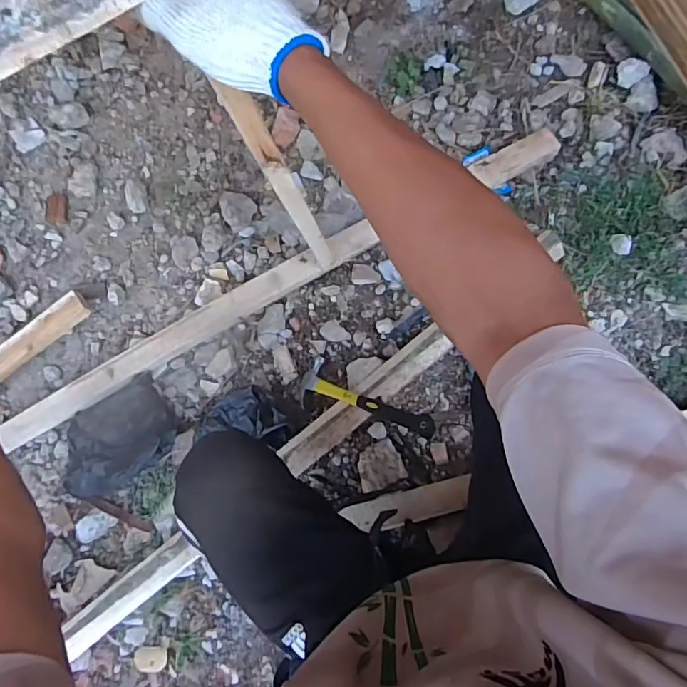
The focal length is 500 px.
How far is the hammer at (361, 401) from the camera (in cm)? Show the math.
Opposite edges: (303, 376), (435, 426)
True size across the line of sight: about 23.1 cm
Size in pixels = sqrt((435 - 303)^2 + (426 - 376)^2) = 141 px
Depth = focal length * true size / size in pixels = 500 * 23.1 / 141 = 81.9 cm
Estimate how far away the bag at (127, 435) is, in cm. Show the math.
Opposite edges: (63, 486), (173, 407)
True size across the line of sight: about 24.2 cm
Size in pixels = sqrt((173 - 63)^2 + (486 - 407)^2) = 135 px
Depth = focal length * true size / size in pixels = 500 * 24.2 / 135 = 89.6 cm
